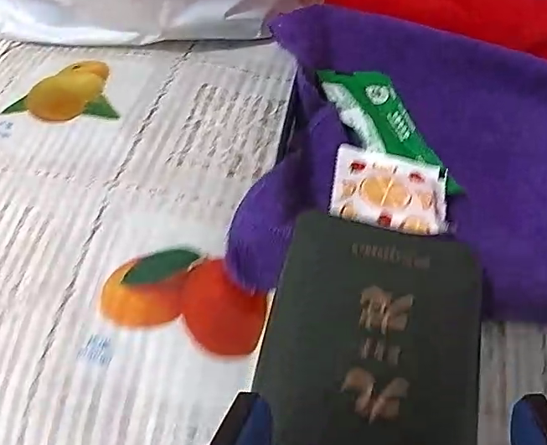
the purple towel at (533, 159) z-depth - 31.9 cm
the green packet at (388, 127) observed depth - 31.3 cm
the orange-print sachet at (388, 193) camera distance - 25.8 cm
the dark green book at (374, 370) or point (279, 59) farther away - point (279, 59)
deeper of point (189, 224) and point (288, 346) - point (189, 224)
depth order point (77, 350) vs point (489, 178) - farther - point (489, 178)
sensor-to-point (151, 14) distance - 32.4 cm
